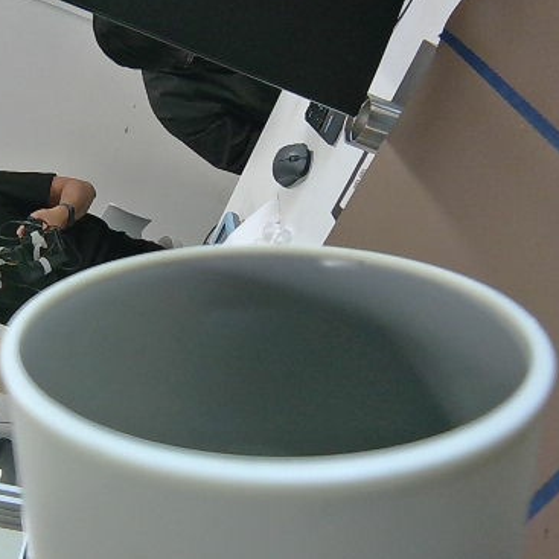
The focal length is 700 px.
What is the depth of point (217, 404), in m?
0.148
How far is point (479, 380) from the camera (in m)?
0.128
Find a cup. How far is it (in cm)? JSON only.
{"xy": [268, 436], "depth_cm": 15.0}
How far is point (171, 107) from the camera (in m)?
1.631
